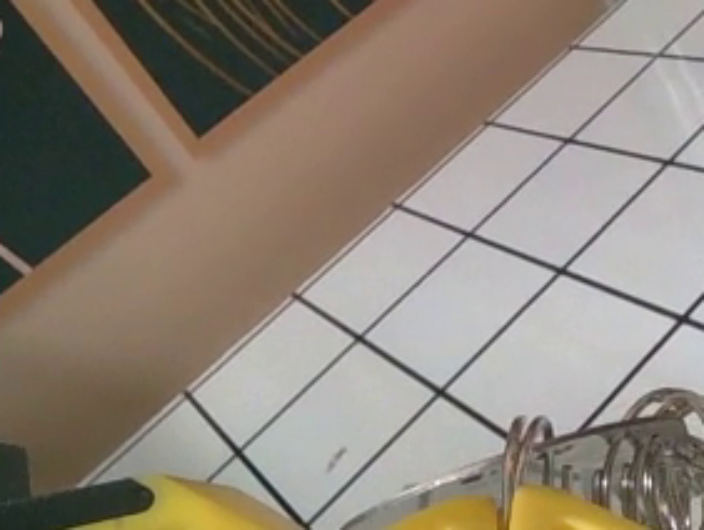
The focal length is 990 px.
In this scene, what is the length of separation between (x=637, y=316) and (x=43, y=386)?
439 millimetres

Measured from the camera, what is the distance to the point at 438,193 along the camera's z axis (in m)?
0.723

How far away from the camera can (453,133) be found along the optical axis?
0.831 meters

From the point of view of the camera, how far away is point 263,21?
0.751m

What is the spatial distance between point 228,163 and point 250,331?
0.434 ft

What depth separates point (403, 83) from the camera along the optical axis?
80.8cm

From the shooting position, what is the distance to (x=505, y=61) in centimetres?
84.2

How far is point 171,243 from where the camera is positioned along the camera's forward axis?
759 millimetres

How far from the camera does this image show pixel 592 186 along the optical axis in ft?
2.022

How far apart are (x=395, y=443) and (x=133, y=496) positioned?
38.2cm

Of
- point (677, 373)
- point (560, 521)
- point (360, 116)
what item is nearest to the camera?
point (560, 521)

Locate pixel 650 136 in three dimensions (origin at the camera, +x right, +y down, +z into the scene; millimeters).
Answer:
(194, -83, 621)

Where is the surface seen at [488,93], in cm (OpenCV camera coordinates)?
(11.8, -14.8, 84.1)

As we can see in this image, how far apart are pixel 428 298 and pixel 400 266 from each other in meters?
0.056

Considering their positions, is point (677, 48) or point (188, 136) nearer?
point (677, 48)

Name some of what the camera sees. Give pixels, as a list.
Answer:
- strip (345, 526)

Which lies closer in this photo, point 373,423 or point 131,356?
point 373,423

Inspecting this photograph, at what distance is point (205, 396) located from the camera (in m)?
0.690
